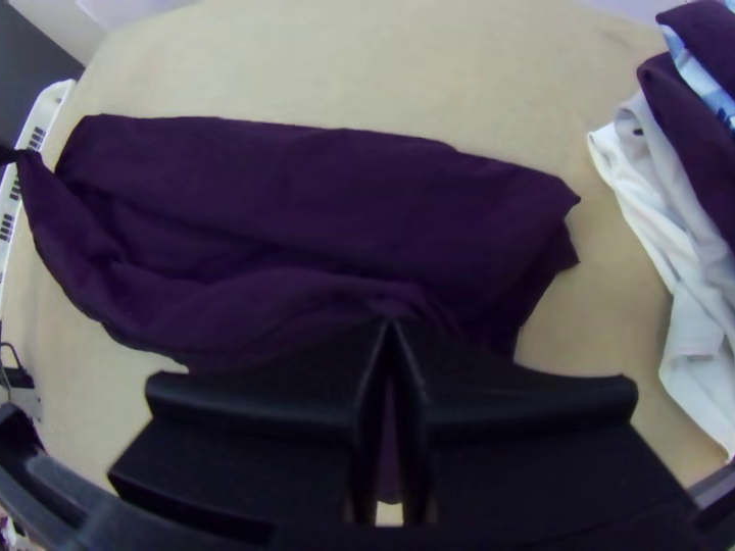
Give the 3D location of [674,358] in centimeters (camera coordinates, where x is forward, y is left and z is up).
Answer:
(14.4, -17.8, -5.7)

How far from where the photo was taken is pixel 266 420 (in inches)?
1.57

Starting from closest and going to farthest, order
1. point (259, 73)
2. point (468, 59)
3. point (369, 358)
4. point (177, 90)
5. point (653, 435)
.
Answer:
1. point (369, 358)
2. point (653, 435)
3. point (468, 59)
4. point (259, 73)
5. point (177, 90)

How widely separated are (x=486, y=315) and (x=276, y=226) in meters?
0.14

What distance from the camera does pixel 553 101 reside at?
205 millimetres

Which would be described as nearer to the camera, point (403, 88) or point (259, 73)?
point (403, 88)

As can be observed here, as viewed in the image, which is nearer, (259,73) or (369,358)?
(369,358)

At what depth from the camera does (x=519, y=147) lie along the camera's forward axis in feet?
0.69

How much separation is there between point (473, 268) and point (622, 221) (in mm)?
110

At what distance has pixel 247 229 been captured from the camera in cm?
22.4

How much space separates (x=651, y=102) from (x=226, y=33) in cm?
42.4

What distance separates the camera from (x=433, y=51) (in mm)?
238

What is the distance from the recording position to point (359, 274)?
206 mm

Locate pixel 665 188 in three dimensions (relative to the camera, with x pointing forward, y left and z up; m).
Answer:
(0.143, -0.170, 0.045)

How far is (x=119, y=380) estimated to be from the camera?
278 millimetres

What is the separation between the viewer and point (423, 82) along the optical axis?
236mm

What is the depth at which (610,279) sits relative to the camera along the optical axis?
0.593ft

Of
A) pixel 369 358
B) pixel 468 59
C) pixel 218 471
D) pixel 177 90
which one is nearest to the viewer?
pixel 218 471

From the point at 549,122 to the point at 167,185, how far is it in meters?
0.30

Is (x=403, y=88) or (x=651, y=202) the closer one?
(x=651, y=202)

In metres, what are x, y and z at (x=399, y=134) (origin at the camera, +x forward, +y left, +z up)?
(0.234, -0.022, 0.100)

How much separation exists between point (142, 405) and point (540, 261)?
1.145ft
